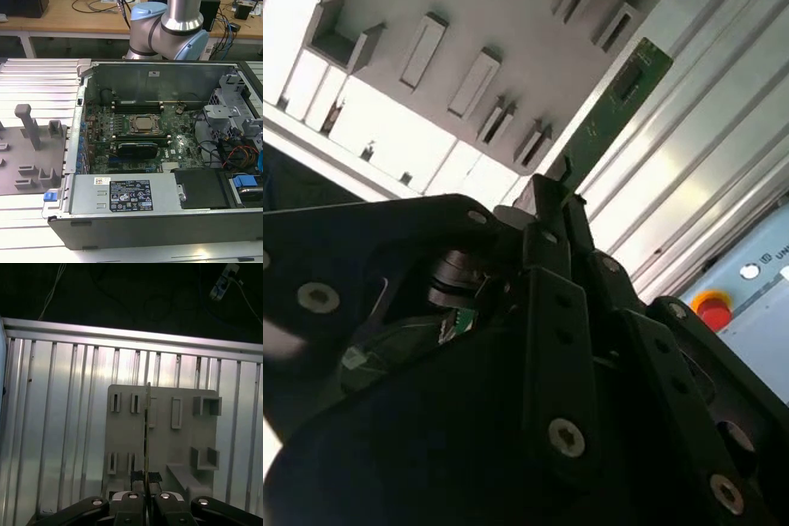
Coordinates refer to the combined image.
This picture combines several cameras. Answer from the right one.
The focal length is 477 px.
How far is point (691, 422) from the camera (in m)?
0.077
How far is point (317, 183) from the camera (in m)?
1.340
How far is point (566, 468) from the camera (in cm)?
6.2
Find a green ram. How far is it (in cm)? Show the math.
Pixel: (619, 101)
Opposite edges: (560, 181), (658, 49)
Size in pixels = √((658 − 560)² + (181 − 49)²) = 164 px
Actual size ≈ 5.3 cm
Depth = focal length × actual size ÷ size in pixels = 477 × 5.3 ÷ 164 = 15.4 cm
